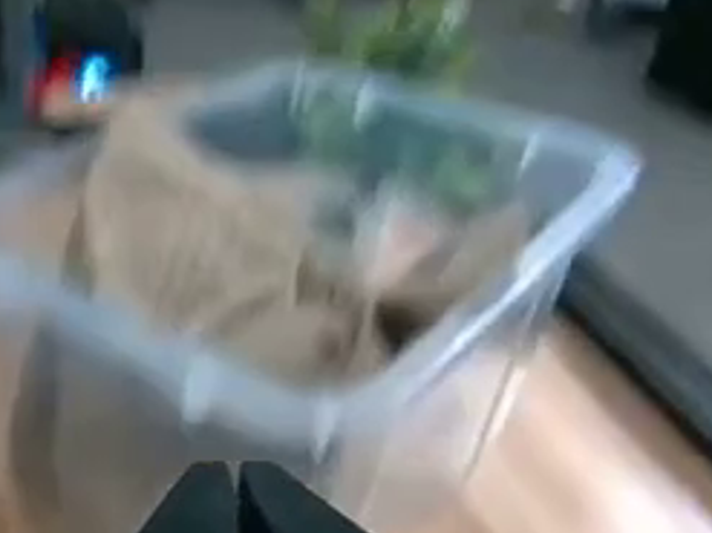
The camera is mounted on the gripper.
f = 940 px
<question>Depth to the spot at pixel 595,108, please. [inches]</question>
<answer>About 142.6in.</answer>
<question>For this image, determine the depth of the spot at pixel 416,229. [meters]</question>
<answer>Roughly 0.487m.</answer>
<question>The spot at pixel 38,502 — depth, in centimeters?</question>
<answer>The depth is 36.7cm.</answer>
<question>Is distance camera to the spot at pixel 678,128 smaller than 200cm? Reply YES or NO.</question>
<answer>NO.</answer>
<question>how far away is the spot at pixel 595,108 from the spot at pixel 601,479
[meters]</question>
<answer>~3.294m</answer>
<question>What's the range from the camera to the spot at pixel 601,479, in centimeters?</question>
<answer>About 47.0cm from the camera.</answer>
